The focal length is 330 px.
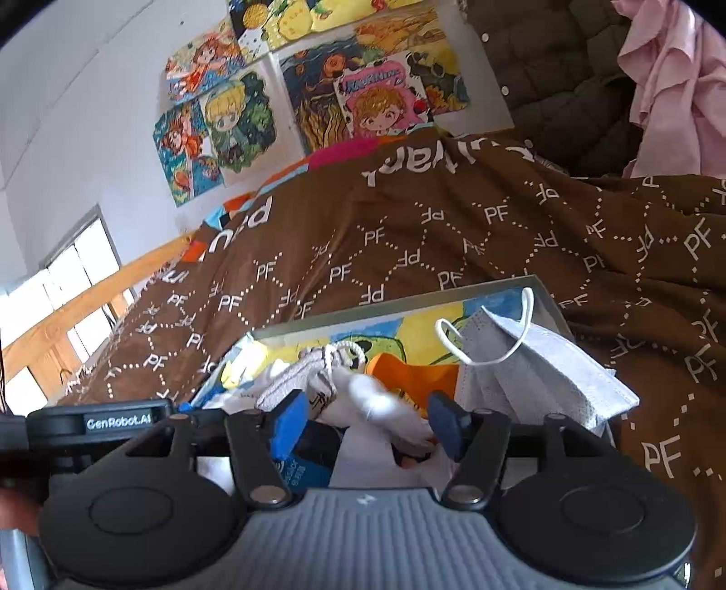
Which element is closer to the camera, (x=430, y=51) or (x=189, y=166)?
(x=430, y=51)

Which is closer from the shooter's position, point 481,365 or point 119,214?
point 481,365

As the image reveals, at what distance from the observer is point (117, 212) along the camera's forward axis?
113.8cm

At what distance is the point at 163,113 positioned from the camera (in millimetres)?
918

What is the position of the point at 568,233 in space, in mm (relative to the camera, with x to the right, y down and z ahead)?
(227, -92, 324)

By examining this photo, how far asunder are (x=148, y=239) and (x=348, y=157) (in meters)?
1.060

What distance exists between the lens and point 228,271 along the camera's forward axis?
1.718 ft

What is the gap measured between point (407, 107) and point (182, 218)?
893mm

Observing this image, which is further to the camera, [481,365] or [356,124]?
[356,124]

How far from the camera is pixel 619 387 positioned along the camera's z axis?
0.370 ft

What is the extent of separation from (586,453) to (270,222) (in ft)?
1.919

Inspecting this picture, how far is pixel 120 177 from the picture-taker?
3.474 ft

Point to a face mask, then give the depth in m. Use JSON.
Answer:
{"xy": [536, 363], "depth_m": 0.124}

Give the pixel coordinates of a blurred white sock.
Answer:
(377, 402)

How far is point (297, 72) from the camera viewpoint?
82.6 centimetres

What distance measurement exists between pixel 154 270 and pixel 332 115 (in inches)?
26.51

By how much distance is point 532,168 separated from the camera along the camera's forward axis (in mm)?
374

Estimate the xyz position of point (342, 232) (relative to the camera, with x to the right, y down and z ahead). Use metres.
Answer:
(-0.036, -0.120, 0.476)

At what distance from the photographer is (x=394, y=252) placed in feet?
1.458
